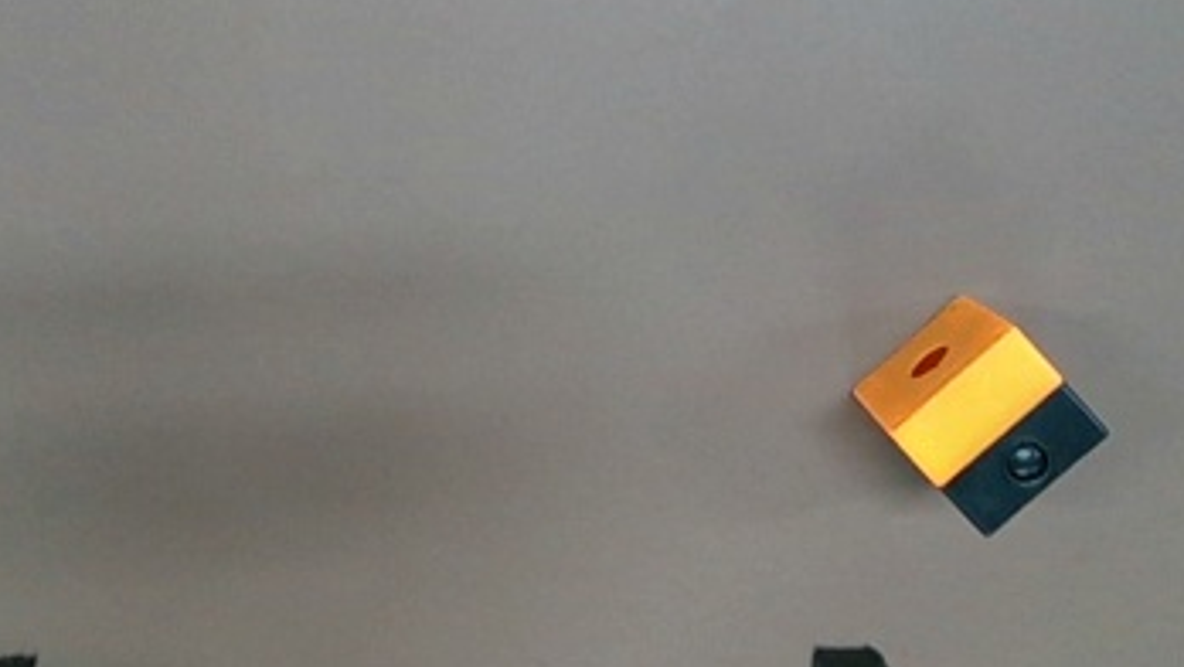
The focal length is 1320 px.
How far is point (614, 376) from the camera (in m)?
0.65
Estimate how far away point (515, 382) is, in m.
0.65
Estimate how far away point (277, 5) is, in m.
0.63
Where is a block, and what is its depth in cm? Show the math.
Location: (967, 396)
Opposite edges: (912, 334), (1045, 484)
Apparent size = √((1045 − 912)² + (484 − 334)²) = 200 px
Physical size ≈ 9.2 cm
Depth = focal length × physical size / apparent size = 1320 × 9.2 / 200 = 60.7 cm
